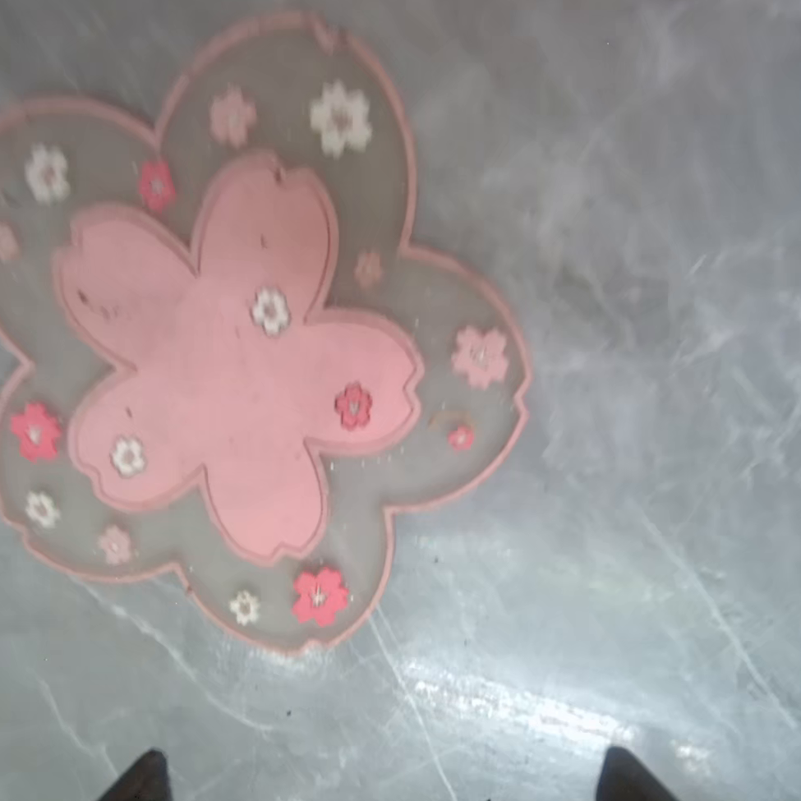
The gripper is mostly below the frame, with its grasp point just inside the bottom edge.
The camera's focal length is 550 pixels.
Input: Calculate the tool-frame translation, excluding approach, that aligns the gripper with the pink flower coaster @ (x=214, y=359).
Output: Left 4.5 centimetres; up 4.5 centimetres.
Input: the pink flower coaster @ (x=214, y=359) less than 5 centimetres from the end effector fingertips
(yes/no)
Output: No.
